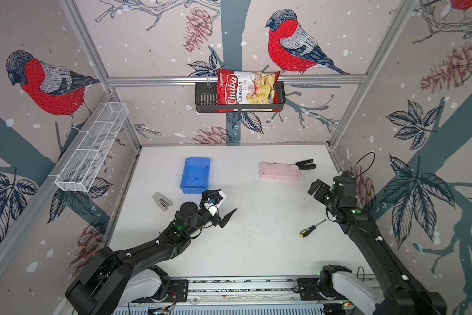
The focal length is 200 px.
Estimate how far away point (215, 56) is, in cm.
89.8
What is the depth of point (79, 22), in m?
0.757
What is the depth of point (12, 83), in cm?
55.3
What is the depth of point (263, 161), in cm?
115.0
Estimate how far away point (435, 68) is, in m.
0.640
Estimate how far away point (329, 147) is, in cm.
126.2
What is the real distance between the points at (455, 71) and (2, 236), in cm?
131.2
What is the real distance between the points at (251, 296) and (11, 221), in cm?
76.6
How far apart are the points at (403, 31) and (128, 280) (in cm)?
120.9
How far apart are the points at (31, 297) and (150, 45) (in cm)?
95.4
